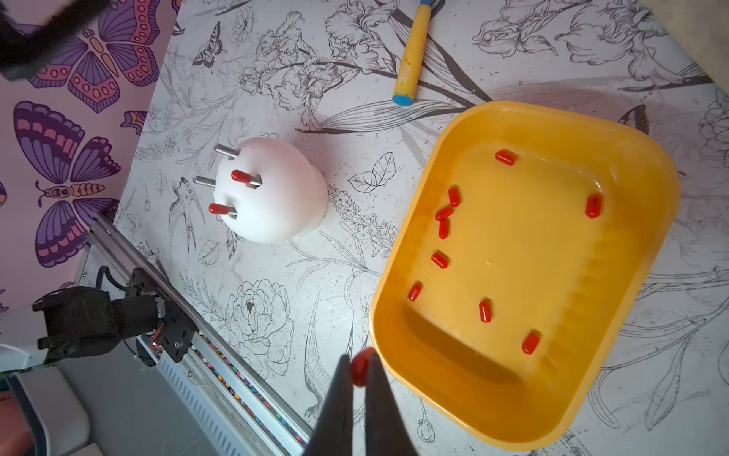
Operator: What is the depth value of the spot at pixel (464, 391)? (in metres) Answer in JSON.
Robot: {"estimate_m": 0.240}
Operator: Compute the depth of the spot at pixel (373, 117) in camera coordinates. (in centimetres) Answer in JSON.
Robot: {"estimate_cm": 33.1}
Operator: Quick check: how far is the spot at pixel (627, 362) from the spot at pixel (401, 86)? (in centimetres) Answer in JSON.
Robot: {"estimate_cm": 32.3}
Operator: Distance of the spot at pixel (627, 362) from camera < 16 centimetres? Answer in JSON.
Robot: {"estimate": false}
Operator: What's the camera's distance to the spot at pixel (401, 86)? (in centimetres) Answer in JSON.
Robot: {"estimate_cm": 29.3}
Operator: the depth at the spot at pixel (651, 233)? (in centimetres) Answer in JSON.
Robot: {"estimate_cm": 17.5}
